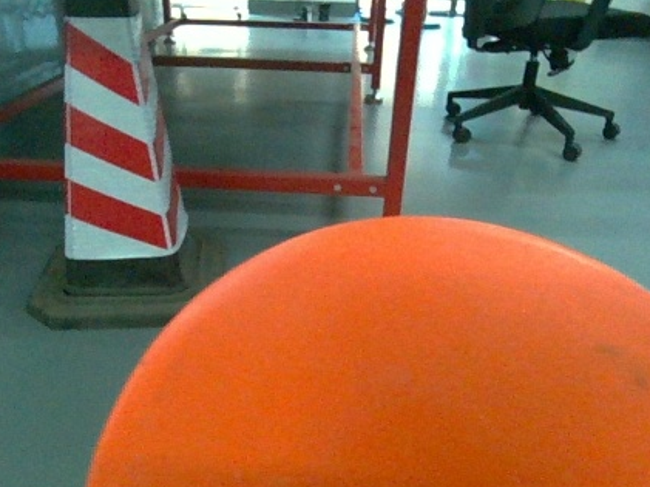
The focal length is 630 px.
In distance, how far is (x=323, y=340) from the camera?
0.076 meters

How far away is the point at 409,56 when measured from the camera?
4.304ft

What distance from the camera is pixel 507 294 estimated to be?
8.1 cm

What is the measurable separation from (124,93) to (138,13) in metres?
0.147

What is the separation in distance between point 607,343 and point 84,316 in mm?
1146

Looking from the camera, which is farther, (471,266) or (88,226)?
(88,226)

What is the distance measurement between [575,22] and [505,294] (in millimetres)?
2182

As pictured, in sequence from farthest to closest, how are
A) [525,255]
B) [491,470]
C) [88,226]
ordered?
1. [88,226]
2. [525,255]
3. [491,470]

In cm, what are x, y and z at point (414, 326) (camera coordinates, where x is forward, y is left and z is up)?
(7.7, -1.1, -1.0)

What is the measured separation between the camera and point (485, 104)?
225.5cm

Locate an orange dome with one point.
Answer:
[434, 444]

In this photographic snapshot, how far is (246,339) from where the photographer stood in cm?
7.7

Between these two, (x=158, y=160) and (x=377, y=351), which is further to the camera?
(x=158, y=160)

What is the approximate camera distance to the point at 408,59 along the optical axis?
1.312 meters

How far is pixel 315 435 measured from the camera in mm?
68

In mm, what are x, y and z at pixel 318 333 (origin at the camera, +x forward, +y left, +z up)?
(77, 1, -11)

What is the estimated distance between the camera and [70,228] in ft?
3.713

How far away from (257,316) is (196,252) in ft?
4.147
